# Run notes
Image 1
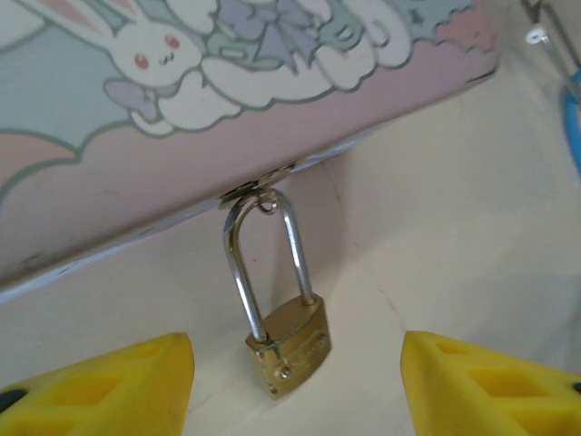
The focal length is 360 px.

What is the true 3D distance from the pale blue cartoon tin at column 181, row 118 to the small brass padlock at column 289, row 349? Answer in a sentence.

The real-world distance between the pale blue cartoon tin at column 181, row 118 and the small brass padlock at column 289, row 349 is approximately 8.6 centimetres.

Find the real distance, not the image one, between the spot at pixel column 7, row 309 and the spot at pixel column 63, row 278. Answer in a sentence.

The vector from the spot at pixel column 7, row 309 to the spot at pixel column 63, row 278 has a length of 1.5 centimetres.

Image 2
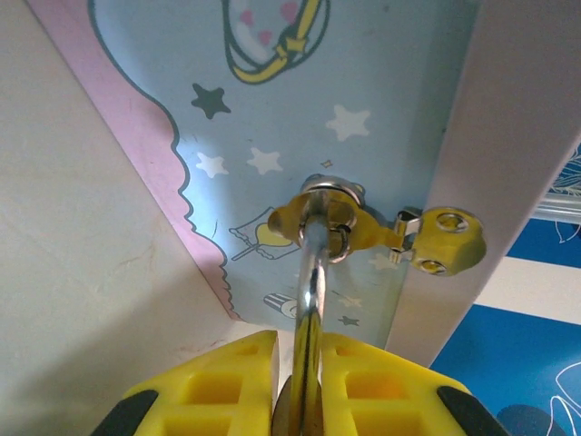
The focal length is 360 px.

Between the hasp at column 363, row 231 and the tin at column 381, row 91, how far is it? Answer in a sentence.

The distance from the tin at column 381, row 91 to the hasp at column 363, row 231 is 2.8 centimetres.

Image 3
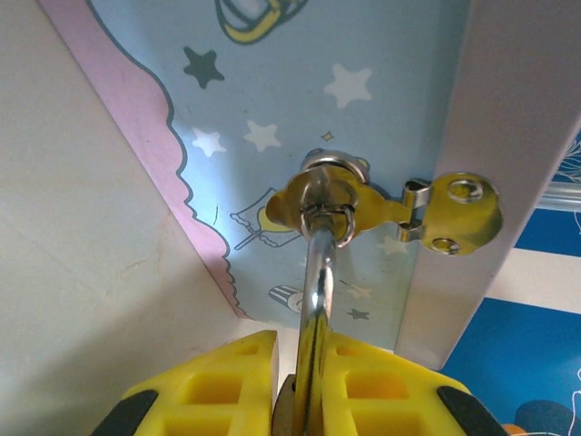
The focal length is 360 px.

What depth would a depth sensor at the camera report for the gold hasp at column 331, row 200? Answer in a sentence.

The estimated depth of the gold hasp at column 331, row 200 from the camera is 6.2 centimetres.

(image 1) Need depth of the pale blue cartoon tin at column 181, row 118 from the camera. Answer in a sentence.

The distance between the lens and the pale blue cartoon tin at column 181, row 118 is 5.5 centimetres.

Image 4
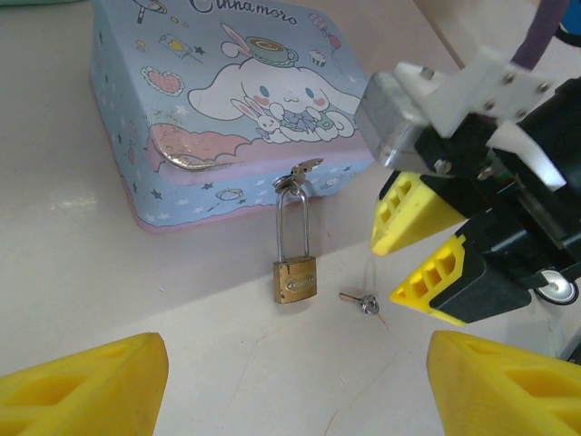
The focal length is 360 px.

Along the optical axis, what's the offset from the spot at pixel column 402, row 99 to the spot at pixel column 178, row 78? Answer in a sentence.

The range offset of the spot at pixel column 178, row 78 beyond the spot at pixel column 402, row 99 is 3.9 centimetres.

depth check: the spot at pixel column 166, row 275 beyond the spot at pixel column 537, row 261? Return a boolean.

true

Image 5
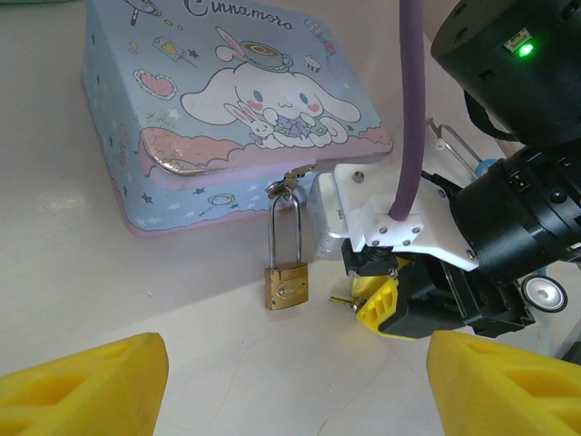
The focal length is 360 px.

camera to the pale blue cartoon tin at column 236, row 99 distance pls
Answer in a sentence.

The camera is separated from the pale blue cartoon tin at column 236, row 99 by 19.1 centimetres.

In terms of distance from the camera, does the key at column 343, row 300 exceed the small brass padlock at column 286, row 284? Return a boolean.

true

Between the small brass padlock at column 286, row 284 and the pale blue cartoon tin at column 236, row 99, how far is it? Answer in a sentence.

A straight line from the pale blue cartoon tin at column 236, row 99 to the small brass padlock at column 286, row 284 would be 11.3 centimetres long.

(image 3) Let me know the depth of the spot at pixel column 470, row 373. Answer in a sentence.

The estimated depth of the spot at pixel column 470, row 373 from the camera is 58.5 centimetres.

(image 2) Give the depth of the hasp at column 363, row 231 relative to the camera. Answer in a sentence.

The hasp at column 363, row 231 sits 6.6 centimetres from the camera.

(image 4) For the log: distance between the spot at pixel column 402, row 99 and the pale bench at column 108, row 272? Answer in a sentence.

distance from the spot at pixel column 402, row 99 to the pale bench at column 108, row 272 is roughly 16.7 centimetres

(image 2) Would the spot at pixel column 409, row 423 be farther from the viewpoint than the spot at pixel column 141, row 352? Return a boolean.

false

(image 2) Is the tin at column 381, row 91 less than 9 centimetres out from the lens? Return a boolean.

true

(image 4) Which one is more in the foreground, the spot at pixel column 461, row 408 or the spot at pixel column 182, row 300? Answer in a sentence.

Between the spot at pixel column 461, row 408 and the spot at pixel column 182, row 300, the one closer to the camera is the spot at pixel column 461, row 408.

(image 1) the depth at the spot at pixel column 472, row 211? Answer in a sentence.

The camera is separated from the spot at pixel column 472, row 211 by 21.5 centimetres.

